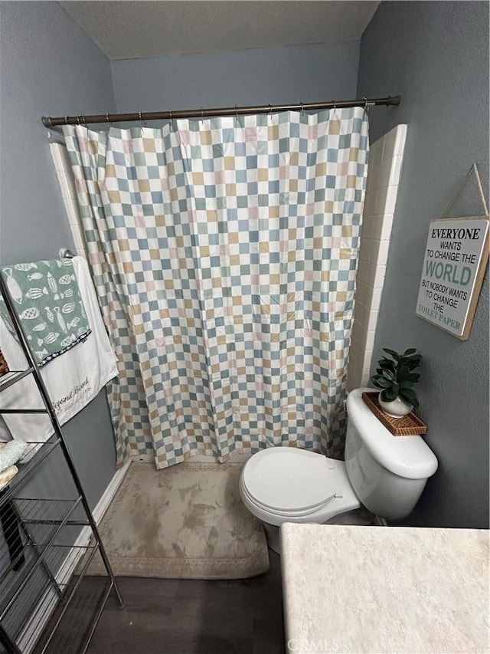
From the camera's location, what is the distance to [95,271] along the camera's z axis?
1357 millimetres

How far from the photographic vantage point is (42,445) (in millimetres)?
929

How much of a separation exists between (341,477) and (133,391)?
1.16 metres

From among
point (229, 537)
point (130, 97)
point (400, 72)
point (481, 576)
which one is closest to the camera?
point (481, 576)

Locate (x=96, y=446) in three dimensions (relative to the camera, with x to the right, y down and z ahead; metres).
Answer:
(-0.78, 0.63, 1.46)

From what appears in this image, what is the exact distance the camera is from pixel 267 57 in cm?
149

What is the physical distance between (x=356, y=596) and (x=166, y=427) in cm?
130

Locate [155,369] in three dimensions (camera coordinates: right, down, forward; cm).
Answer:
(-49, 23, 150)

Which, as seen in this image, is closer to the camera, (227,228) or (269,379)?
(227,228)

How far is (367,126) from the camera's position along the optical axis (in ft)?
3.71

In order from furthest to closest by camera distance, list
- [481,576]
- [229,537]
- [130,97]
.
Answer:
1. [130,97]
2. [229,537]
3. [481,576]

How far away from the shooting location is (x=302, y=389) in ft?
5.14

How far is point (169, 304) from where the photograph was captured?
1434 millimetres

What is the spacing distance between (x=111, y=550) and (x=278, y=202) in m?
1.81

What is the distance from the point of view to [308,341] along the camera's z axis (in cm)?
146

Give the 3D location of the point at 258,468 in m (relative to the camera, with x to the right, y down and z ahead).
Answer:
(0.06, 0.64, 1.25)

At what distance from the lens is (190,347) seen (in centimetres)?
150

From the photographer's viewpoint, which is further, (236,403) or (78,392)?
(236,403)

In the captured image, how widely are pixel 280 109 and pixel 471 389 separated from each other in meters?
1.20

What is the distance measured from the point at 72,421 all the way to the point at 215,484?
2.83 ft

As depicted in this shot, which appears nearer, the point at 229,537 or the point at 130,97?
the point at 229,537

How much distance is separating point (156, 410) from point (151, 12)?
188 centimetres

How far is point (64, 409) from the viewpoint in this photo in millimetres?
1122
